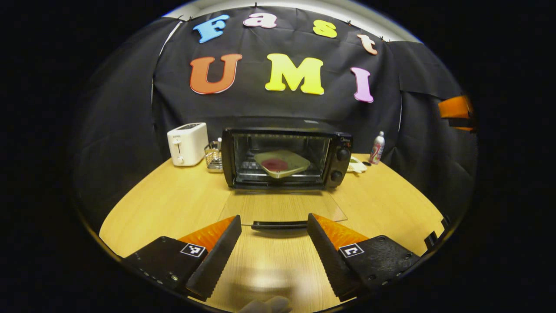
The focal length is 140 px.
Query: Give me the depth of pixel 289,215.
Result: 287 mm
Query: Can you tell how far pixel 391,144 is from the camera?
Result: 779 mm
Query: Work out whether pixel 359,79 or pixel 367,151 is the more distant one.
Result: Pixel 367,151
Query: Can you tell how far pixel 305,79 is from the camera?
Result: 625 mm
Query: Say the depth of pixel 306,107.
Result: 666 mm
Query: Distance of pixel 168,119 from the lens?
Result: 570 mm
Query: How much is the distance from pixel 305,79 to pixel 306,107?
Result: 187 mm
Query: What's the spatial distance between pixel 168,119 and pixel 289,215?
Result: 797 mm
